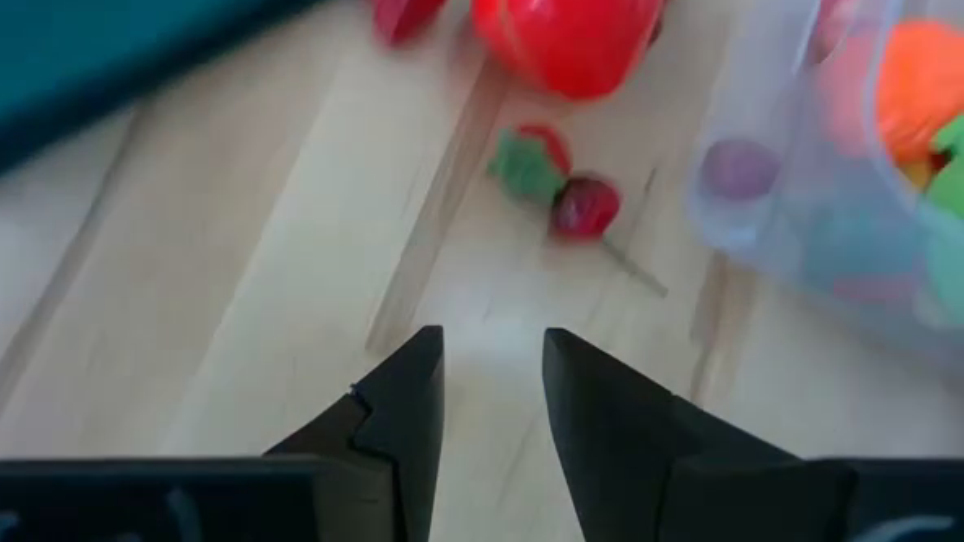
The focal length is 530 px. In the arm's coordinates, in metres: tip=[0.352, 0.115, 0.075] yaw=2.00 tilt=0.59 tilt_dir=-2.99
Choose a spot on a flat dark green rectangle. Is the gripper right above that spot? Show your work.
Flat dark green rectangle: at (85, 41)
Going straight down, the gripper lands at: (442, 359)
Offset right in the image ≈ -0.110 m
Offset up in the image ≈ 0.090 m
Image right, in the arm's axes = (cos(yaw), sin(yaw)) = (cos(2.00), sin(2.00)) = (-0.416, 0.909)
Image up, in the arm's axes = (-sin(yaw), cos(yaw)) = (-0.909, -0.416)
Move = offset right × image right + offset up × image up = -0.110 × (-0.416, 0.909) + 0.090 × (-0.909, -0.416) = (-0.036, -0.137) m
New position = tip + move = (0.352, 0.115) + (-0.036, -0.137) = (0.316, -0.022) m
Distance to move = √((-0.036)² + (-0.137)²) = 0.142 m
Lined up (within 0.02 m)? 0.142 ≥ 0.02, so no
